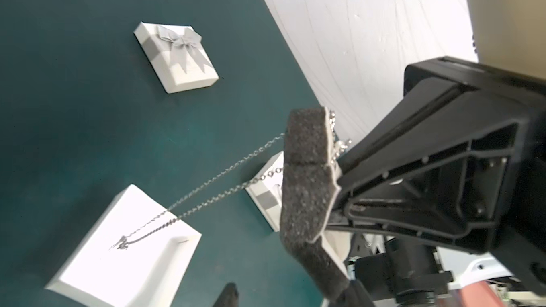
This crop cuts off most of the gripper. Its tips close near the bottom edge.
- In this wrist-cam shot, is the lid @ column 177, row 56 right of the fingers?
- no
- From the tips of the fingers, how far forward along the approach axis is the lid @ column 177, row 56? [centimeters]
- In the gripper's forward direction, the gap from the tips to the lid @ column 177, row 56 measures 26.5 cm.
